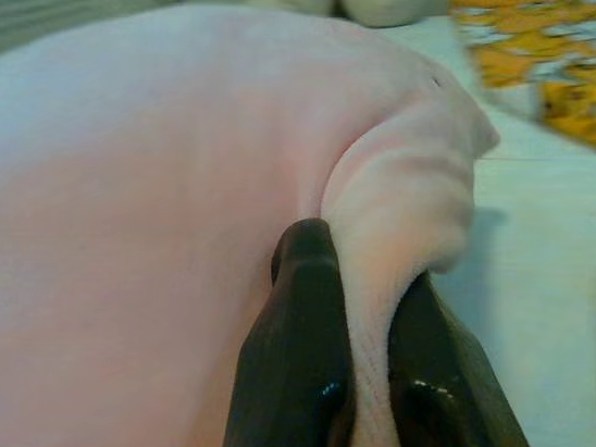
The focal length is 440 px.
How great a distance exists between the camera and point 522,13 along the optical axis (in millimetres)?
818

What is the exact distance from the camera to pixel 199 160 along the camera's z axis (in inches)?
4.64

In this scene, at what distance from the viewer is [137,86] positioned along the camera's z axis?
0.131m

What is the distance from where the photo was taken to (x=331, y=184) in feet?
0.351

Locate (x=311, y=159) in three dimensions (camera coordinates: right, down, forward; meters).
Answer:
(0.004, -0.017, 0.116)

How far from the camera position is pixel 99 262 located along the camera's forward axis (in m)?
0.098

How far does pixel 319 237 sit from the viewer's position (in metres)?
0.081

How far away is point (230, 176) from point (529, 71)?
56.3cm

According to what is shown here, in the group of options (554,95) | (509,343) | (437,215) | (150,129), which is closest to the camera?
(437,215)

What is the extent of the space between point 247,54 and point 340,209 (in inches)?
2.92

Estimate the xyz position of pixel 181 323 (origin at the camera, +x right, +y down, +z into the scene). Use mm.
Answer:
(-24, 21, 92)

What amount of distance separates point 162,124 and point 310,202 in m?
0.049

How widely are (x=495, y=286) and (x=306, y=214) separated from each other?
173 millimetres

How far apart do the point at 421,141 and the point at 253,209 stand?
46mm

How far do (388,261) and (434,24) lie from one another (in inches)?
35.25

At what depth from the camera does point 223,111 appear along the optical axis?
0.127 meters

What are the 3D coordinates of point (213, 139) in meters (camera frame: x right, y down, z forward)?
(-0.023, -0.023, 0.122)

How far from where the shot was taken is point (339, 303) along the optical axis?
65mm

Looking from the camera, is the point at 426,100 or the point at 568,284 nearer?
the point at 426,100

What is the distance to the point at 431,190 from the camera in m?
0.095

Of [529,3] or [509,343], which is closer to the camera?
[509,343]

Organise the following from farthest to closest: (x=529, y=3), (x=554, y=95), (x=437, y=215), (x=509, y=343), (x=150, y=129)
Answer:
(x=529, y=3), (x=554, y=95), (x=509, y=343), (x=150, y=129), (x=437, y=215)
